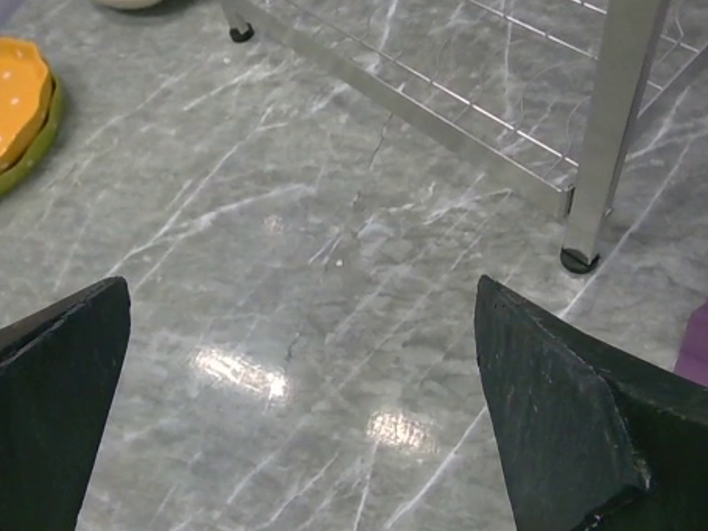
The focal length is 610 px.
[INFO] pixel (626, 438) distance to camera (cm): 7.6
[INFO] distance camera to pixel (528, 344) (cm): 11.0
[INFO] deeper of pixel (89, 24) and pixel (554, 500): pixel (89, 24)
